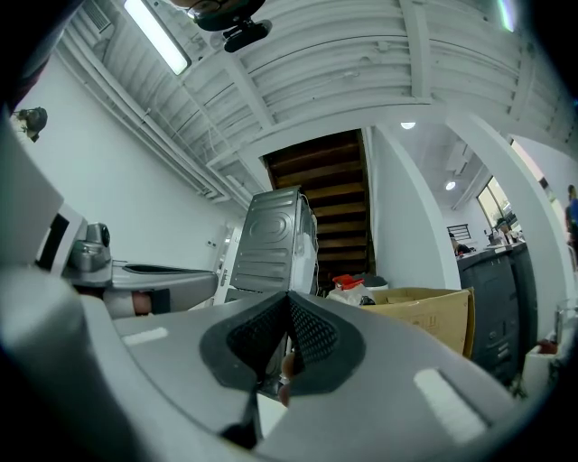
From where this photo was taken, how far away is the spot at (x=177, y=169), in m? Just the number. 1.612
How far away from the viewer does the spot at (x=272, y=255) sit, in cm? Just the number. 87.1
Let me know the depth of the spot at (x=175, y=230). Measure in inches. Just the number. 67.5
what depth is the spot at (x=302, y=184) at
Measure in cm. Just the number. 179.6
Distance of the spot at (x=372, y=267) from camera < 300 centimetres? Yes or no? Yes.
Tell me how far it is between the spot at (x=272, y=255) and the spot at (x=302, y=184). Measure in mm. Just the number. 1230
